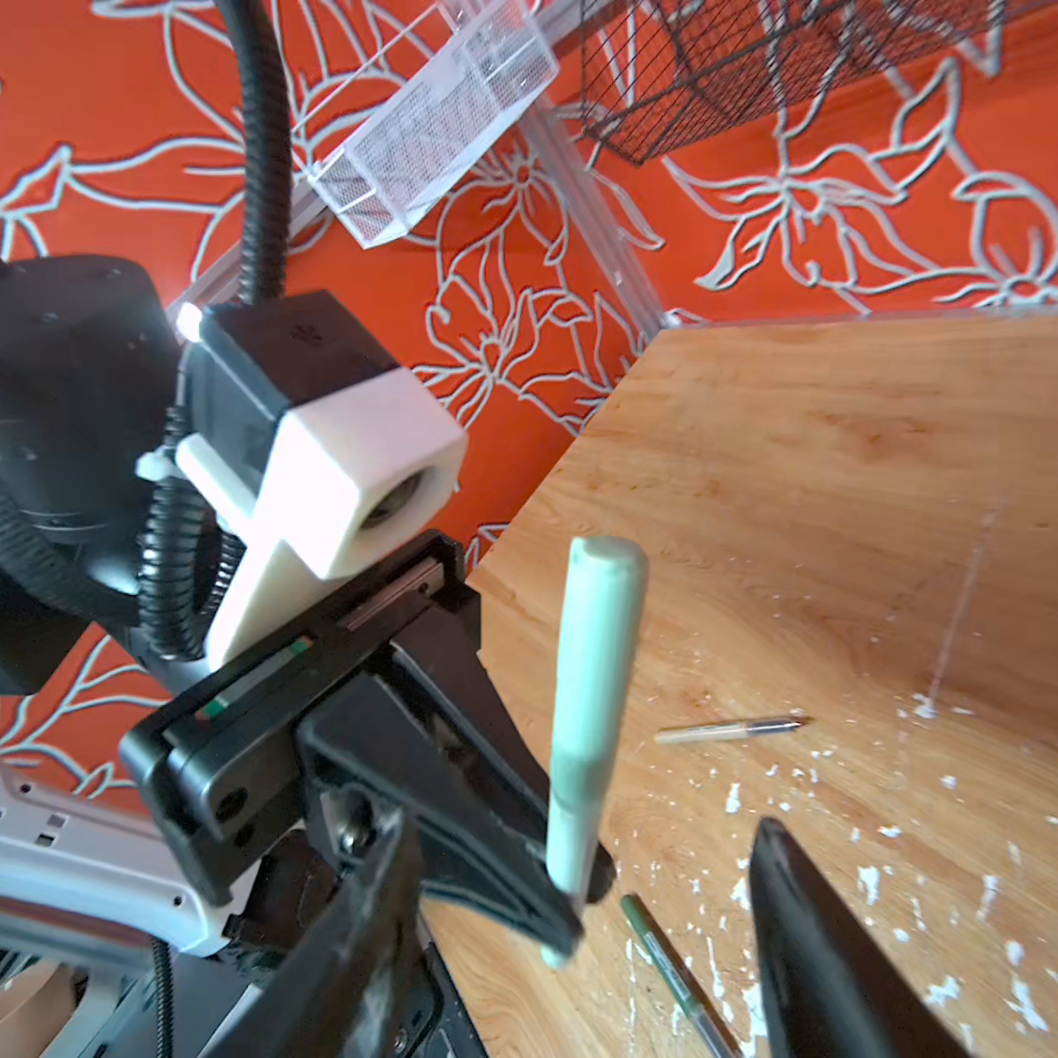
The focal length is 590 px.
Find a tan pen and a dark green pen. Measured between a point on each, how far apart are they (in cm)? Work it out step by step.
Tan pen: pixel (728, 730), depth ≈ 44.6 cm
Dark green pen: pixel (673, 971), depth ≈ 36.8 cm
Offset in the image plane ≈ 12.5 cm
Depth offset = 44.6 − 36.8 = 7.8 cm
Total distance = √(offset in the image plane² + depth offset²) = √(12.5² + 7.8²) = 14.7 cm
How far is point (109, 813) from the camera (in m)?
0.393
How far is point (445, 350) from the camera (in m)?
0.779
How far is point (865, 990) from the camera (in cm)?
6.2
